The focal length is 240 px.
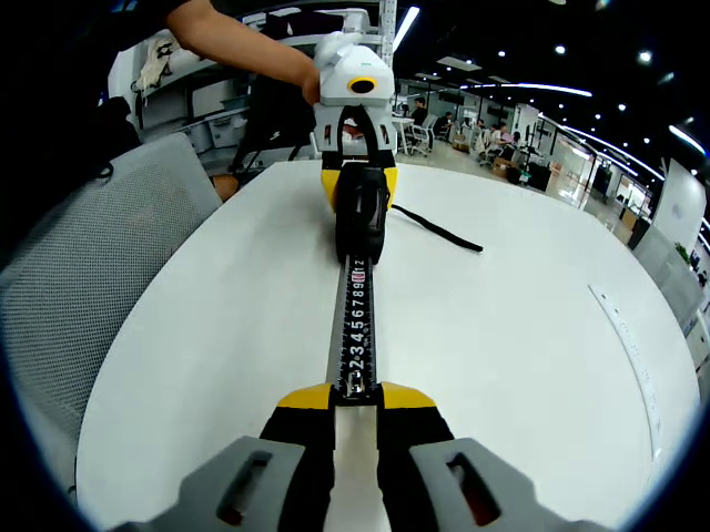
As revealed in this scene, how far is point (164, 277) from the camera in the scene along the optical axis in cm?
19.4

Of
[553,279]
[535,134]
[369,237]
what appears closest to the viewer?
[369,237]

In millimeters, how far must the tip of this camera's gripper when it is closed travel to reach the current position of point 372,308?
54

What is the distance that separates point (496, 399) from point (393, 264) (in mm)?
155

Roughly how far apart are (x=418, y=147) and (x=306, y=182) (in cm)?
422.8

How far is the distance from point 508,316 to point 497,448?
12.1 centimetres

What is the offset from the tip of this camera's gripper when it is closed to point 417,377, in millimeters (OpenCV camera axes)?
(34, 6, 15)

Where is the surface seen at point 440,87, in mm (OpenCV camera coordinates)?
(2006, -4579, 4130)

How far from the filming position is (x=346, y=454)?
10.1 cm

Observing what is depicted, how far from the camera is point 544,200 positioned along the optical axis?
19.96 inches

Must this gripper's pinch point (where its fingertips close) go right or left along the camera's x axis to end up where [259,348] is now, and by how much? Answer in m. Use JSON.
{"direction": "left", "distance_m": 0.075}

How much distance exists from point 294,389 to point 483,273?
21.1 cm

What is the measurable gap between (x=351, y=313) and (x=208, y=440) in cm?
13.3

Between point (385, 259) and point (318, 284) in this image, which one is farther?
point (385, 259)

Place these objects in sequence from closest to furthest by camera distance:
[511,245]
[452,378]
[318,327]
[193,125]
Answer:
1. [452,378]
2. [318,327]
3. [511,245]
4. [193,125]

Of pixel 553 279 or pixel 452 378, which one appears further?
pixel 553 279

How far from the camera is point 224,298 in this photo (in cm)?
18.1

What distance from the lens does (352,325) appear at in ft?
0.503

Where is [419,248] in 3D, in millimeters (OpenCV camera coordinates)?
(67, -28, 253)

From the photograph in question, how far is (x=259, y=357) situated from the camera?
0.144 m

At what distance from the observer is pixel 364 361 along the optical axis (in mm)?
134

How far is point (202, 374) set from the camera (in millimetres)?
127

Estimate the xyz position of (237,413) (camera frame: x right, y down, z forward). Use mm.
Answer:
(-74, 86, 111)

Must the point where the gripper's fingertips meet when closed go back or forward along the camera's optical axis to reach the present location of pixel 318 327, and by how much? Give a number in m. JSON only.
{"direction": "forward", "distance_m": 0.042}

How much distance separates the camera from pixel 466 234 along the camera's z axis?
0.286 metres

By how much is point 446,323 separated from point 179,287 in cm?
25.3
